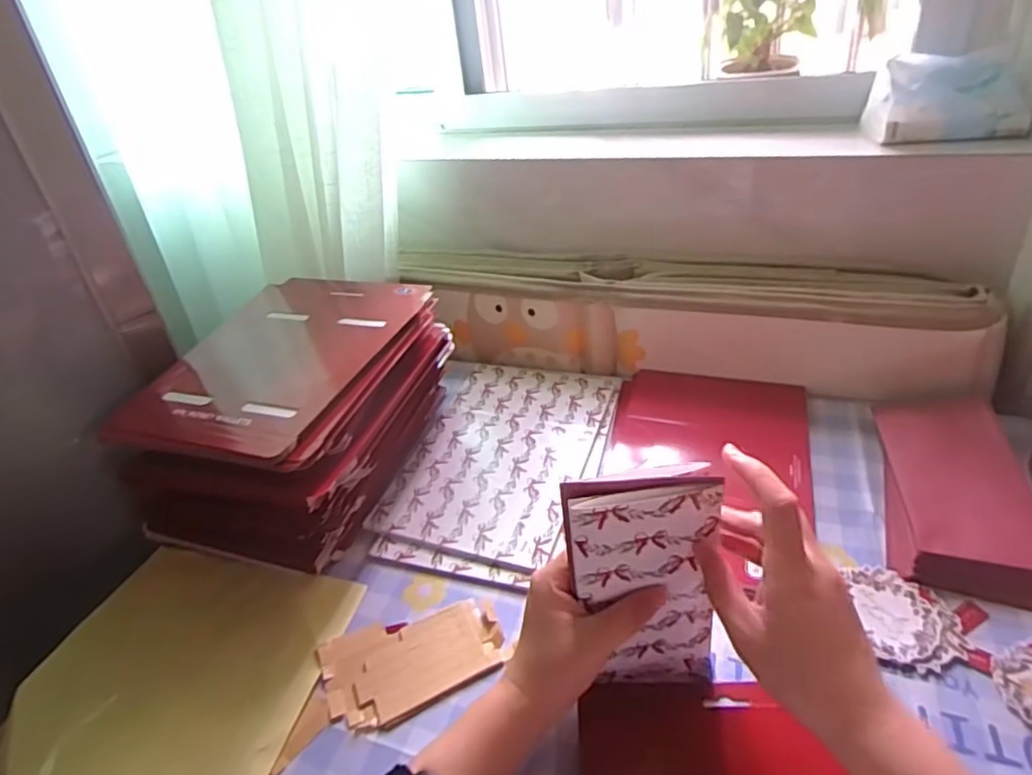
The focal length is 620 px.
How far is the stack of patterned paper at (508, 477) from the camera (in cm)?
62.3
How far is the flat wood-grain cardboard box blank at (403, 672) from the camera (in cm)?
45.3
